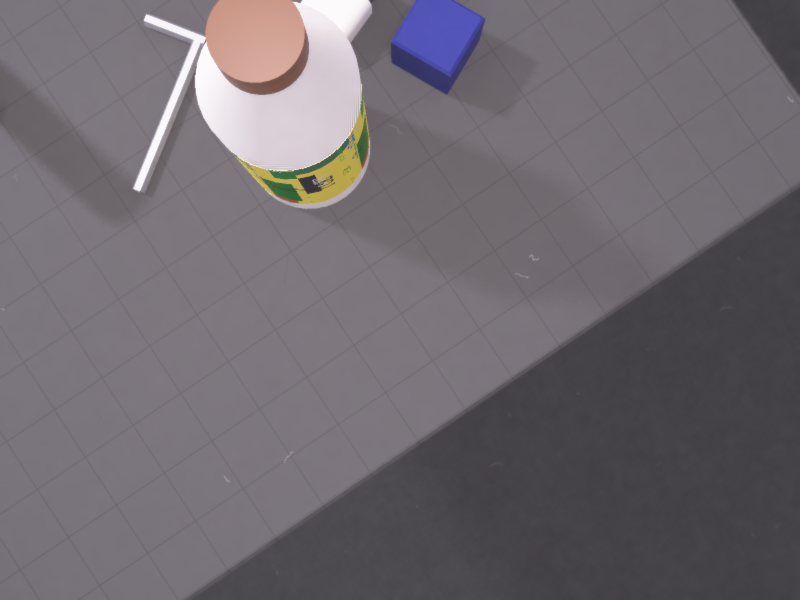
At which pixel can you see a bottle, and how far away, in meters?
(285,99), 0.280 meters

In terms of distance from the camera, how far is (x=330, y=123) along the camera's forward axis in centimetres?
30.0

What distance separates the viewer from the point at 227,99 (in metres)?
0.29

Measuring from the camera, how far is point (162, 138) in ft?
1.34

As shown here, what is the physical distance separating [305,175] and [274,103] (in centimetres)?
5.6

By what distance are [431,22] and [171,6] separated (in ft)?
0.43

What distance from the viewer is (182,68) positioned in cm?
41.1

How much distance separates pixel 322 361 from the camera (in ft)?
1.34

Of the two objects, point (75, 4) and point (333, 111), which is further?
point (75, 4)

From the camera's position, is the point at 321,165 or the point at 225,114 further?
the point at 321,165

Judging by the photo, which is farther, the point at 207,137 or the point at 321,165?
the point at 207,137

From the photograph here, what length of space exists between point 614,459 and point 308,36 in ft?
3.11

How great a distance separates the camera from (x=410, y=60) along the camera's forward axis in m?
0.40

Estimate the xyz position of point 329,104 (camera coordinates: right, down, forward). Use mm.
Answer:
(-24, -67, 294)

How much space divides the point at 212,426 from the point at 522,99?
0.22 metres

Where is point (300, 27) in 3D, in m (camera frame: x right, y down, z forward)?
(-0.030, -0.082, 0.260)

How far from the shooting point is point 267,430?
1.339ft

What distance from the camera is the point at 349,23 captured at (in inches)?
15.71
